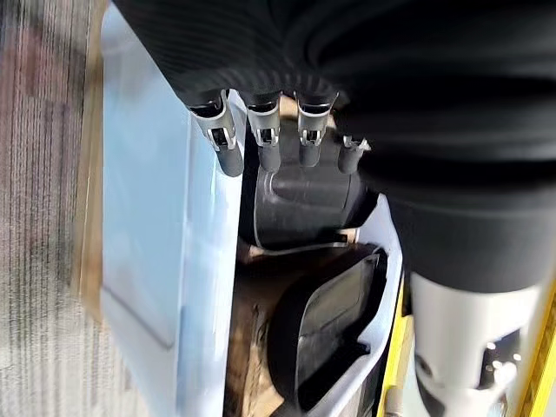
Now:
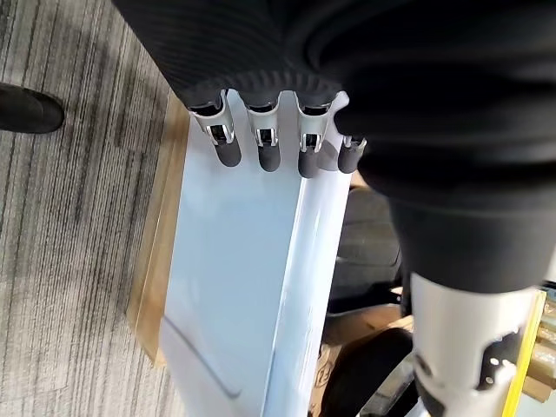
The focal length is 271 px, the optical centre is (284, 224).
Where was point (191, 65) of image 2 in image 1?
on the gripper
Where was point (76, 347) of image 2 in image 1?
[16, 323]
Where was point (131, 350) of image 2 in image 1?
[82, 323]
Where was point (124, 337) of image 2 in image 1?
[72, 310]
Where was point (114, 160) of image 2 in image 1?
[29, 112]
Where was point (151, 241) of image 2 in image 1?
[85, 201]
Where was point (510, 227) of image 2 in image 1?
on the gripper
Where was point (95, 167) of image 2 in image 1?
[7, 121]
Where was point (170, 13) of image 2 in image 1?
on the gripper
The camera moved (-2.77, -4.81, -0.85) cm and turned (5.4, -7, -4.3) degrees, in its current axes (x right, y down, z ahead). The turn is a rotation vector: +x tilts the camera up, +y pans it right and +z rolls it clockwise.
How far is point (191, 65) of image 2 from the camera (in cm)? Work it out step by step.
In image 1: it moves with the camera, so can't triangulate
Depth ≈ 7.5 cm
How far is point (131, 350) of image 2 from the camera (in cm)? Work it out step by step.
In image 1: (82, 323)
Lens distortion: small
With the camera's turn undone = (82, 323) rotated by (-5.4, 7, 4.3) degrees = (116, 330)
Shift in y = 330 - 350 = -20 px
Pixels from centre = 330 - 224 = 106 px
Depth = (focal length · move down - pixels from centre · move ahead) / shift = (271 · (-4.81) - 106 · (-0.85)) / (-20) = (-1303.51 - (-90.1)) / (-20) = -1213.41 / (-20) = 60.7 cm
